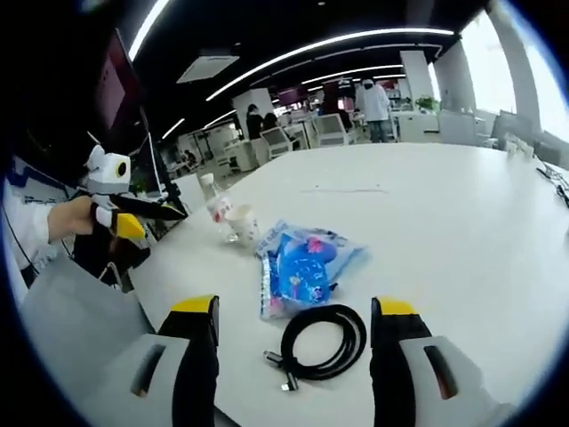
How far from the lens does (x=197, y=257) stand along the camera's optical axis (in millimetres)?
437

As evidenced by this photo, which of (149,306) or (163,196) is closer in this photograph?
(149,306)

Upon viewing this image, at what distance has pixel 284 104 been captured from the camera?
3234 millimetres

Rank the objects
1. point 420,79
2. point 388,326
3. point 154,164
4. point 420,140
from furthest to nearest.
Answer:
point 420,79 > point 420,140 > point 154,164 > point 388,326

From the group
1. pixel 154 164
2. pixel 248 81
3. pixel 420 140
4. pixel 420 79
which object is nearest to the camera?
pixel 154 164

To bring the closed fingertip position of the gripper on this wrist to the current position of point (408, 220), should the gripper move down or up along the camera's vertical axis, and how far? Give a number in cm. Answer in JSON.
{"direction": "up", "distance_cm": 4.8}

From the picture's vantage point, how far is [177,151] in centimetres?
498.4

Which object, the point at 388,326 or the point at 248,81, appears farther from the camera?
the point at 248,81

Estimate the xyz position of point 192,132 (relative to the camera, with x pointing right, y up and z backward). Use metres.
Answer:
(-3.280, 2.750, -5.011)

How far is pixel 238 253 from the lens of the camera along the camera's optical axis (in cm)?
40.5

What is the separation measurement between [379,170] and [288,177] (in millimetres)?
365

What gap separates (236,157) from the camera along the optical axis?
4427mm

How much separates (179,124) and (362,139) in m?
5.456

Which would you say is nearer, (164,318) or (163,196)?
(164,318)

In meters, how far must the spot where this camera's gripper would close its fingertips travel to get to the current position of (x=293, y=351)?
0.131

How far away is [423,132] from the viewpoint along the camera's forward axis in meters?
2.198

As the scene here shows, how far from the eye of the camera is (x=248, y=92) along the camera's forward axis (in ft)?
15.943

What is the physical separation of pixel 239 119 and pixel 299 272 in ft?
20.296

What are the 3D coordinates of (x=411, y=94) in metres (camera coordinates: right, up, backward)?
(3.285, 3.392, -3.605)

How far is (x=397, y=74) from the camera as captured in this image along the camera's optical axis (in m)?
3.705

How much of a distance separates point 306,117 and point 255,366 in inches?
151.46

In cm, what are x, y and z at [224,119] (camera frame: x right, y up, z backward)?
(-225.7, 318.4, -526.7)

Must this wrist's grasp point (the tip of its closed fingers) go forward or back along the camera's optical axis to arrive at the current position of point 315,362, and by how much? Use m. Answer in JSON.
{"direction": "forward", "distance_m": 0.043}

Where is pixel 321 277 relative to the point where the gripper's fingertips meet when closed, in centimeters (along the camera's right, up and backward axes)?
(3.0, -3.4, -13.1)

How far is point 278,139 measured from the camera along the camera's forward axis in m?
2.876

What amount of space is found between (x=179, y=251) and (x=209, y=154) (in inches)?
229.23

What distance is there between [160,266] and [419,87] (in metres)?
6.062
